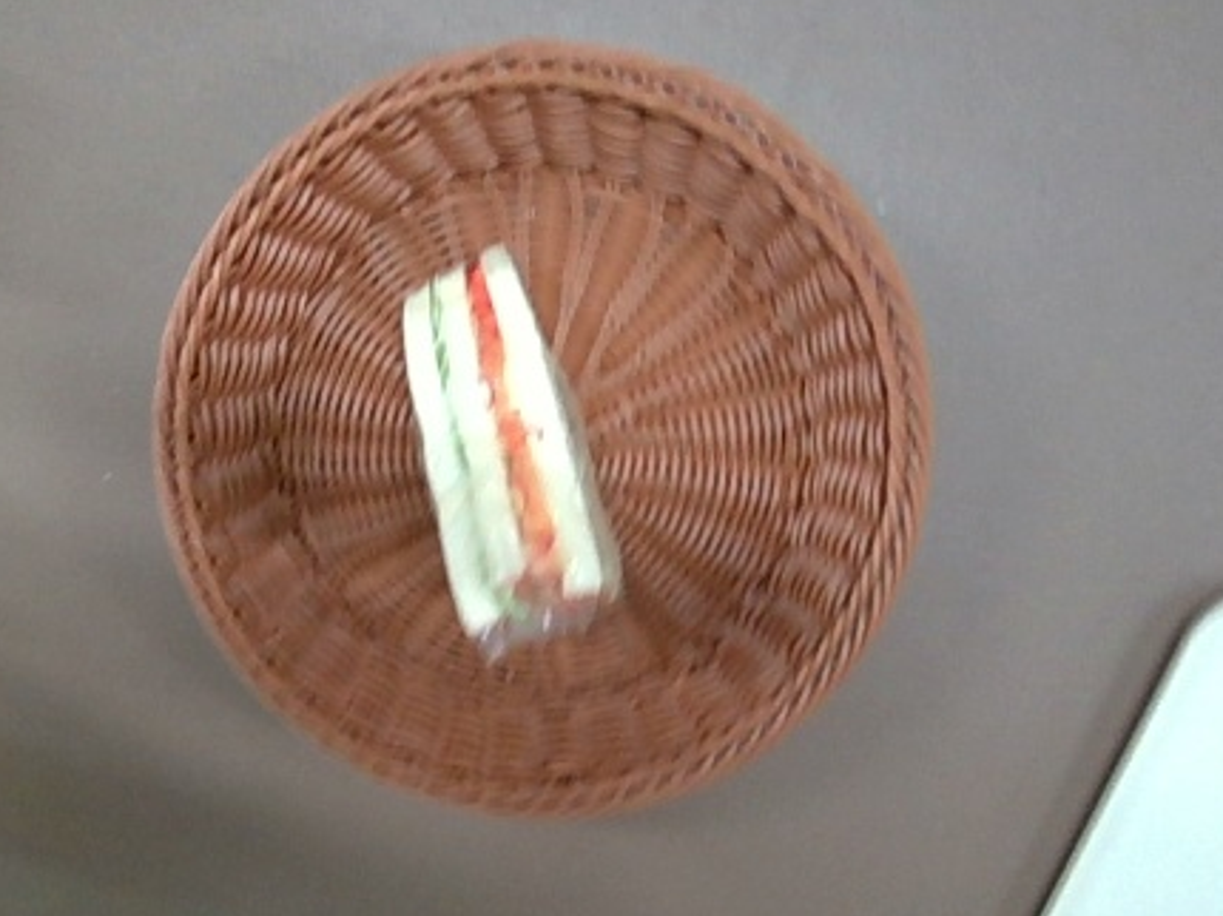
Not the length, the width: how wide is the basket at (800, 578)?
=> 28.9 centimeters.
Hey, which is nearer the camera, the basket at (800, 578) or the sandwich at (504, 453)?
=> The sandwich.
